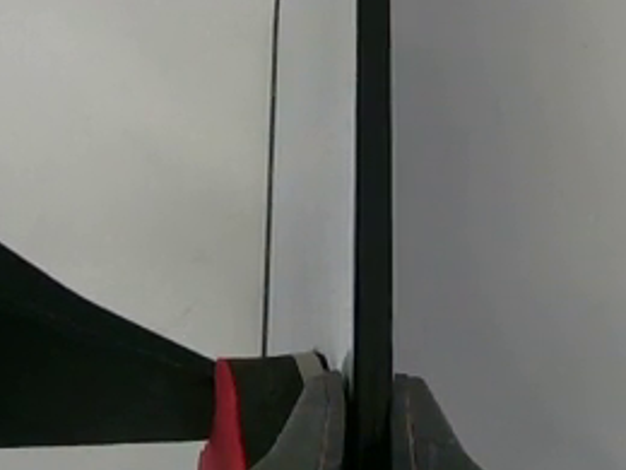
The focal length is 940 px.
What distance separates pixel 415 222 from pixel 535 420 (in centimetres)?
8.6

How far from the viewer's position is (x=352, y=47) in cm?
15.3

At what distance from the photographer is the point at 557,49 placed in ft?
1.129

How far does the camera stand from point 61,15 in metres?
0.479

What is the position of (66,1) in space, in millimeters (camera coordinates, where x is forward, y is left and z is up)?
(481, 121, 115)

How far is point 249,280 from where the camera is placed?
36.6 centimetres

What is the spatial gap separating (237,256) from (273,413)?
20.6 centimetres

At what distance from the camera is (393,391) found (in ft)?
0.429

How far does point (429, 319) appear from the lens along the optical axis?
32.4 cm

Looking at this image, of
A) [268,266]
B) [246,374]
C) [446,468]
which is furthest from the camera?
[268,266]

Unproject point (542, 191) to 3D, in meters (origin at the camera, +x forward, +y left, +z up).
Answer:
(0.324, -0.080, 0.015)

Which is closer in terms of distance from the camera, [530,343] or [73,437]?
[73,437]

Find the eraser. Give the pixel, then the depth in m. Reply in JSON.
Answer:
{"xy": [222, 432], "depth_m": 0.170}

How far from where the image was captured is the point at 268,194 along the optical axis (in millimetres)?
378

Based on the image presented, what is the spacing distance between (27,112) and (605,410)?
1.012 ft

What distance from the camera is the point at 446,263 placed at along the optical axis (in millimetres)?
330

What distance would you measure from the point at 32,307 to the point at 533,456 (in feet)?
0.615

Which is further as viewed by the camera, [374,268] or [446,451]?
[374,268]
